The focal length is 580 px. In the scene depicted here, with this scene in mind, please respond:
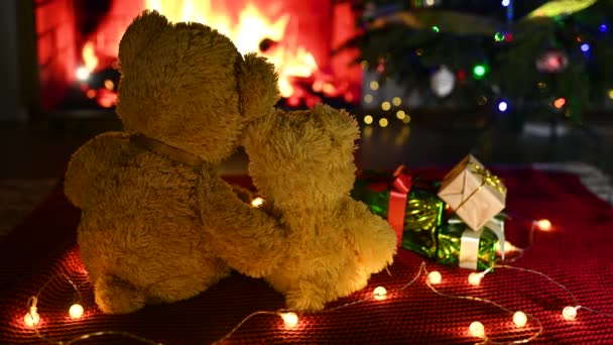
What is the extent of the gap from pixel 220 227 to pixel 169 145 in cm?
15

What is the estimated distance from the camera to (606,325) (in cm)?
90

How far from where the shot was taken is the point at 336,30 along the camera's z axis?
2416mm

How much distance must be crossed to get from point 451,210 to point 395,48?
1.01m

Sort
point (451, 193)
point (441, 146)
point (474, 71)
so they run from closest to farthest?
point (451, 193) < point (474, 71) < point (441, 146)

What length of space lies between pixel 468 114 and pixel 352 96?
2.03ft

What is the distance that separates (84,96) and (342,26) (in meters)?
1.09

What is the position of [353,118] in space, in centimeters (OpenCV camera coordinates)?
(7, -8, 88)

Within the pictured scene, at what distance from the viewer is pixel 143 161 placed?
86 centimetres

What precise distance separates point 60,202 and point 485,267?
3.12 feet

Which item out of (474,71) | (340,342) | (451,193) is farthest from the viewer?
(474,71)

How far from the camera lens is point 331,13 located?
239cm

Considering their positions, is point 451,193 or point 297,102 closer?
point 451,193

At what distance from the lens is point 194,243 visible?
2.91 ft

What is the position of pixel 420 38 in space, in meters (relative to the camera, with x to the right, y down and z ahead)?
(0.37, -0.44, 1.90)

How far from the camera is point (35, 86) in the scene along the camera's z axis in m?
2.30

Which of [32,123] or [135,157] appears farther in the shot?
[32,123]

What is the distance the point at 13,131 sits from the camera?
2.23 meters

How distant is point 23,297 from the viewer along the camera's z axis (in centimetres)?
90

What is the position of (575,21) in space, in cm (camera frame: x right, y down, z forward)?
(82, -46, 178)

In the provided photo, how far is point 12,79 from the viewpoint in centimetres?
239

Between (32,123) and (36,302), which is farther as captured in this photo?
(32,123)

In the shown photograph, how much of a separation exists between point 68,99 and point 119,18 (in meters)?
0.39
